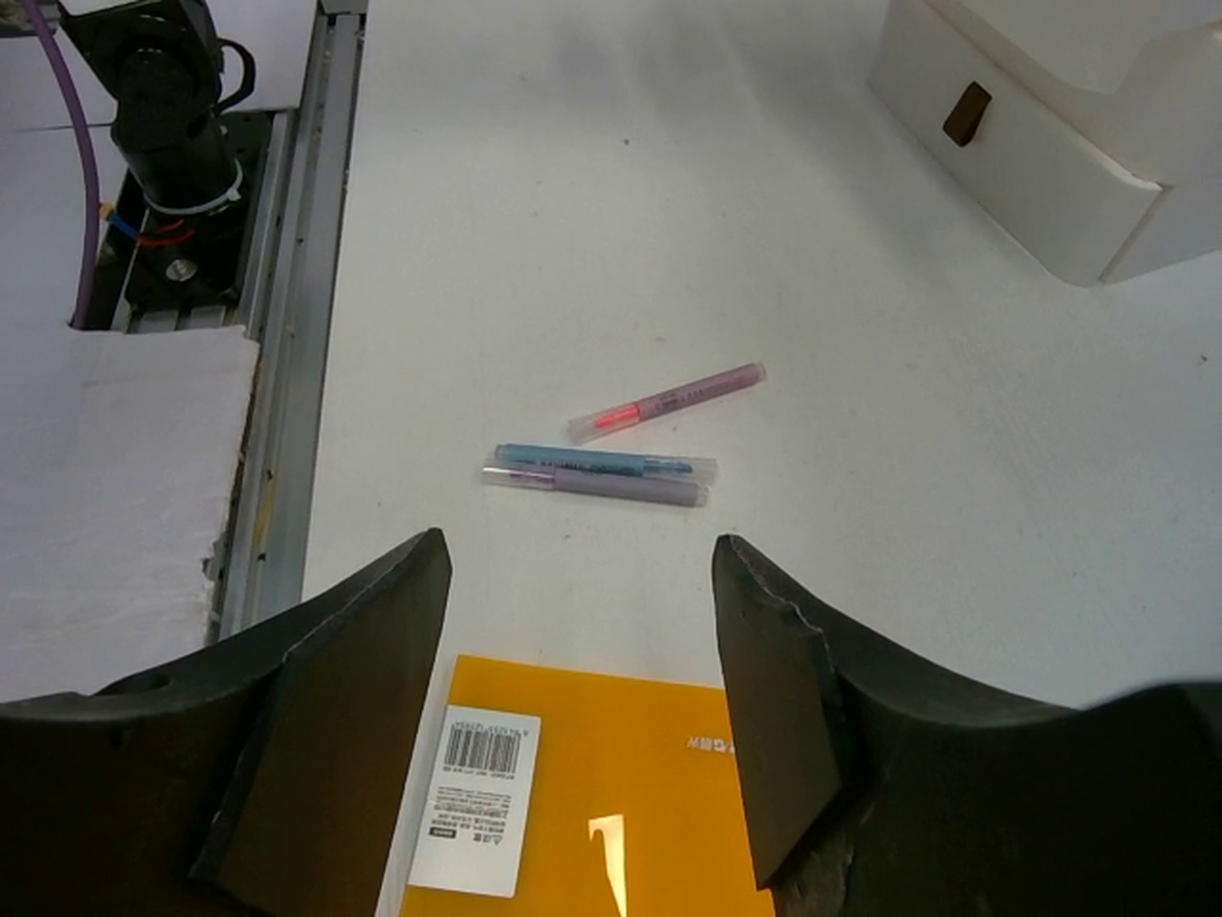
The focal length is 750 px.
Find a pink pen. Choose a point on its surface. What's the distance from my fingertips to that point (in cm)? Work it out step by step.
Where the fingertips would meet: pixel (579, 553), depth ≈ 14.9 cm
Pink pen: pixel (587, 428), depth ≈ 42.0 cm
Forward = object depth − fingertip depth = 42.0 − 14.9 = 27.1 cm
Right of the fingertips ≈ -0.7 cm
Down from the fingertips ≈ -4.0 cm
Total distance = √(forward² + right² + down²) = √(27.1² + (-0.7)² + (-4.0)²) = 27.4 cm
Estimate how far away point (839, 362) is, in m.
0.450
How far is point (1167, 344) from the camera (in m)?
0.457
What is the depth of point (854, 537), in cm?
38.7
